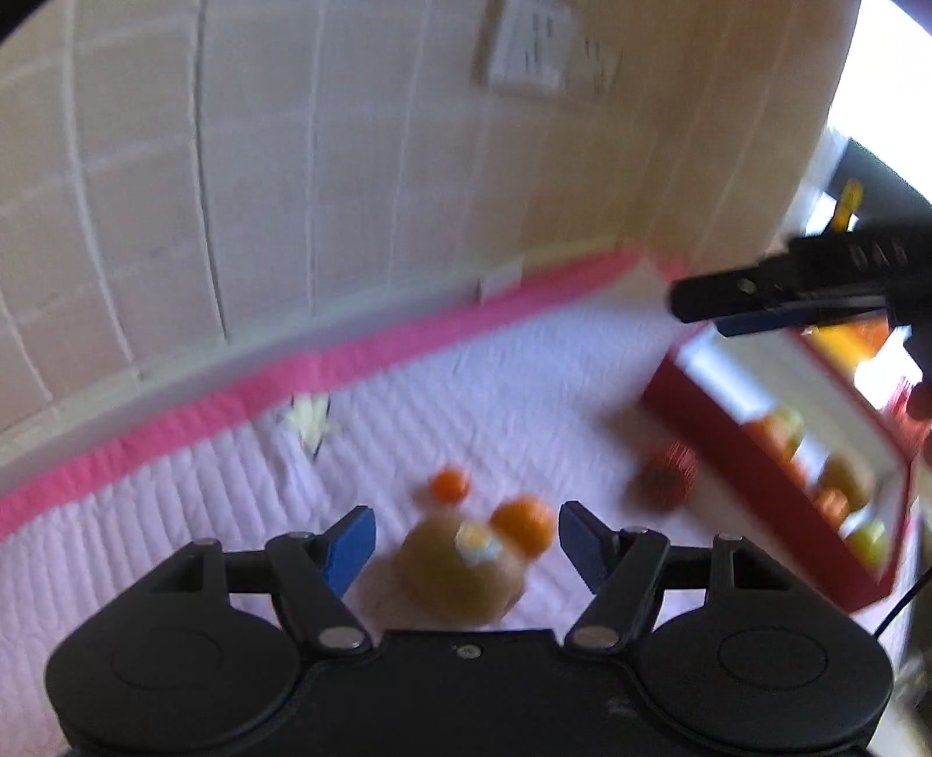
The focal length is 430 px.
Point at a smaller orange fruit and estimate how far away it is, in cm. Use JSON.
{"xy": [451, 484], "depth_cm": 25.7}
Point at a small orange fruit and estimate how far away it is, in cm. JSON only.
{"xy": [525, 519], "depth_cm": 23.2}
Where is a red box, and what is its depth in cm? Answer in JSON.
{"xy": [778, 366], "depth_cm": 41.1}
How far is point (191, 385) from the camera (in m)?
0.264
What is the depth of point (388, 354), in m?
0.336
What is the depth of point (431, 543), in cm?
20.1
